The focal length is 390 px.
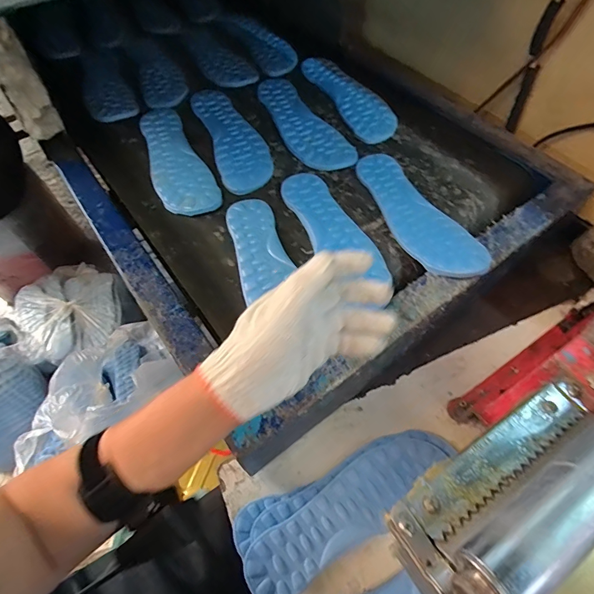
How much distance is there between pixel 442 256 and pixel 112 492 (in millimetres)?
413

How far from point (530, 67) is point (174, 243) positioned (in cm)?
55.2

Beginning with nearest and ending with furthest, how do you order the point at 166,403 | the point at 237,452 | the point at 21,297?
the point at 166,403
the point at 237,452
the point at 21,297

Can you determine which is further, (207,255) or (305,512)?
(207,255)

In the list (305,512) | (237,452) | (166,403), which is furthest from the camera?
(305,512)

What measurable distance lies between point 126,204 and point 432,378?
1.603 ft

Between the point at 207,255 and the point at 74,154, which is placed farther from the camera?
the point at 74,154

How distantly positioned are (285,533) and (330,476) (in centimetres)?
7.3

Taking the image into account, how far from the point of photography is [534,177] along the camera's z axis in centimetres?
56.7

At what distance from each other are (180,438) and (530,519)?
22.2 cm

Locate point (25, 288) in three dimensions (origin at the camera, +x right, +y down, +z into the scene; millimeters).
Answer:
(-740, -22, 1065)

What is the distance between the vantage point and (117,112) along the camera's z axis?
2.130ft

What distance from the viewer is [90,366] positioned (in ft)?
2.52

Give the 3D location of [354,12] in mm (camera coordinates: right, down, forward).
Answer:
(111, -547, 751)

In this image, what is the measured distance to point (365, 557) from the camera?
41.2 cm

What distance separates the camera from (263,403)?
0.932ft

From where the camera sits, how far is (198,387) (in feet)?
0.89

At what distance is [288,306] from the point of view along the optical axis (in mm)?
260

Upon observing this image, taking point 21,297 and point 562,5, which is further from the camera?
point 21,297

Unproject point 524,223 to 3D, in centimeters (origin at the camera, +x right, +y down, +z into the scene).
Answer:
(29.6, -9.6, 50.8)

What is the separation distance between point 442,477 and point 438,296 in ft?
0.76

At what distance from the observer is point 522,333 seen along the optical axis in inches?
21.35

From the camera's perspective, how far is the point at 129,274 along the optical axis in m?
0.48
